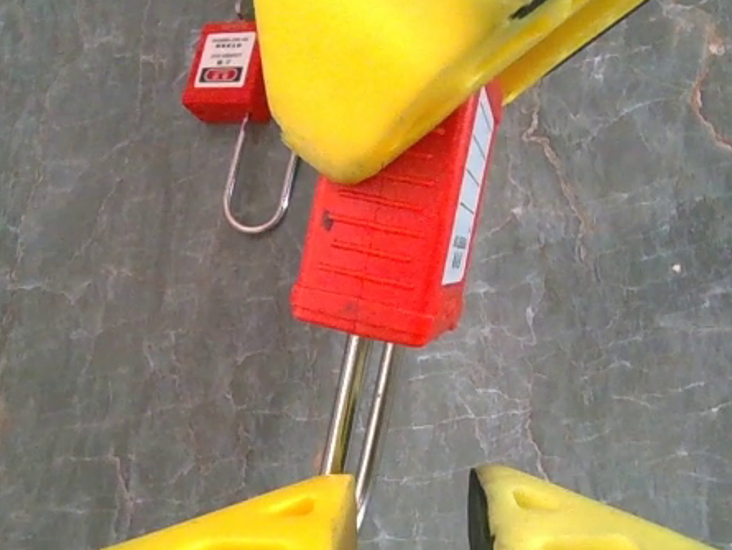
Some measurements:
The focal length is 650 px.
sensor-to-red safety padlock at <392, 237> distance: 0.088 meters.
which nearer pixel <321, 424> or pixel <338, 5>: Pixel <338, 5>.
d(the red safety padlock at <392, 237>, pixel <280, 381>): 0.194 meters.
